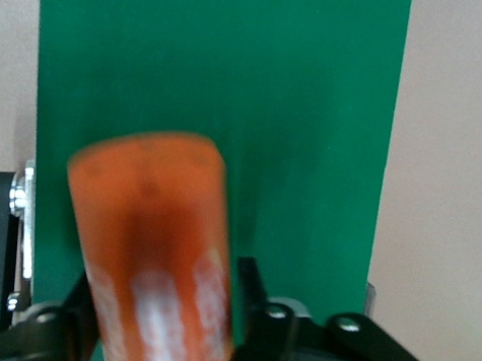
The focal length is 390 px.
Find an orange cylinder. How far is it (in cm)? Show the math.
Location: (147, 191)
Edges: (83, 255), (226, 249)
Apparent span = sqrt((226 - 83)**2 + (255 - 249)**2) = 143 px
Actual span ~ 4.3 cm
Depth = focal length * actual span / apparent span = 390 * 4.3 / 143 = 11.7 cm
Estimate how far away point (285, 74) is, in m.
0.157
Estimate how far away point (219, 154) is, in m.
0.156
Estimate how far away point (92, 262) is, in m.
0.114
